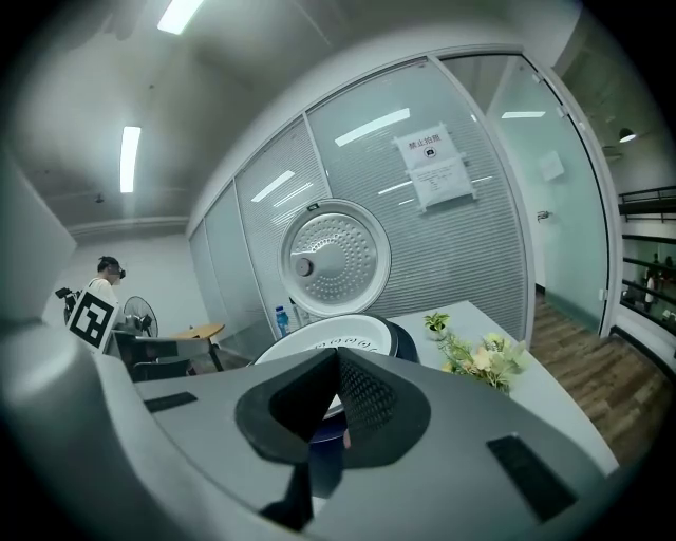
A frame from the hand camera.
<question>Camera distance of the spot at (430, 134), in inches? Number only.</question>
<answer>27.2</answer>
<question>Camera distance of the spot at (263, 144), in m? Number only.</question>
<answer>1.243</answer>
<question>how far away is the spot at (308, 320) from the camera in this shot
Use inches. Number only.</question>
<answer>30.2</answer>
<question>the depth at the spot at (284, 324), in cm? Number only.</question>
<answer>78.1</answer>
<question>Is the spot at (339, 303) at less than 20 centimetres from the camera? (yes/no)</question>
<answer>no</answer>
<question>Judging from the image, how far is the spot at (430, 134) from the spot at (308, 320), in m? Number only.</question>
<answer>1.259</answer>
